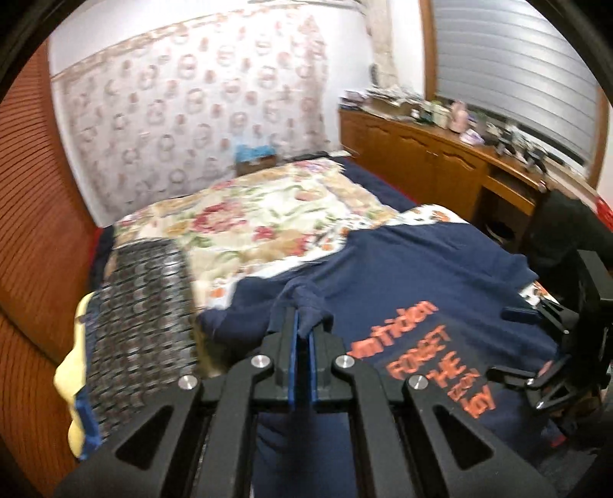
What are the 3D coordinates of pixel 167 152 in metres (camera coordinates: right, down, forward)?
(-1.115, -0.837, 1.555)

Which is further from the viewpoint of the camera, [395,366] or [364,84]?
[364,84]

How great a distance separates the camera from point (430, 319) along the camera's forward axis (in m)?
0.277

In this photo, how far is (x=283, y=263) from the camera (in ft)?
1.266

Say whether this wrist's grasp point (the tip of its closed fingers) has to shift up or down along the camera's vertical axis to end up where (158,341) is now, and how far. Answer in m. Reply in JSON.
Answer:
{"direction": "down", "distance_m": 0.055}

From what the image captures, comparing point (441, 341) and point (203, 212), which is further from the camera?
point (203, 212)

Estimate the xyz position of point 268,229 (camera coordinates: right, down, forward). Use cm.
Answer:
(-14.3, -10.2, 93.5)

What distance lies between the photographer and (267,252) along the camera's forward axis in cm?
81.0

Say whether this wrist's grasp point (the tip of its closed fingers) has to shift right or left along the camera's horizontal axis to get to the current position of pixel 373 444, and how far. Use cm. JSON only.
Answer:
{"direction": "right", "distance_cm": 1.7}

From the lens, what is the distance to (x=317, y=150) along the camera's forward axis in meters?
2.119

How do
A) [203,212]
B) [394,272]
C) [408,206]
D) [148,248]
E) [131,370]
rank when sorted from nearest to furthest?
1. [131,370]
2. [148,248]
3. [394,272]
4. [408,206]
5. [203,212]

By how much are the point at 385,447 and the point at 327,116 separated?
2390 mm

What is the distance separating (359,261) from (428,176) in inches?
55.40

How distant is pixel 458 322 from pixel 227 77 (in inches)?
81.58

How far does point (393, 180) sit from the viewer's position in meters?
1.766

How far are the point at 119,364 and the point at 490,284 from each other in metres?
0.517

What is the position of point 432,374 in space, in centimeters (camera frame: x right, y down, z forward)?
(15.3, 14.2, 22.3)

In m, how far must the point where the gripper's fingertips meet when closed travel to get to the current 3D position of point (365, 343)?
0.174

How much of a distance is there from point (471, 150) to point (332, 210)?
926 mm

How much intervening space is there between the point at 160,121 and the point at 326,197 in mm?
1490

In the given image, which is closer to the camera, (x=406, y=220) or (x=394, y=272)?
(x=394, y=272)

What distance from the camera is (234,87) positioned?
58.83 inches

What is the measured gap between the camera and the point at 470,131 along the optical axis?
1016mm

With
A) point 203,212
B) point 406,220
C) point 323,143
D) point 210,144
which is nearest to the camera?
point 406,220

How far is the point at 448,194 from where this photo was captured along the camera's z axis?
129.9cm

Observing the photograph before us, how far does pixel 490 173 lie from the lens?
96.1 cm

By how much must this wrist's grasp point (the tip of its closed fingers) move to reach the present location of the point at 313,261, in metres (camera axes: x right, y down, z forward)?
(0.015, -0.024, 0.246)
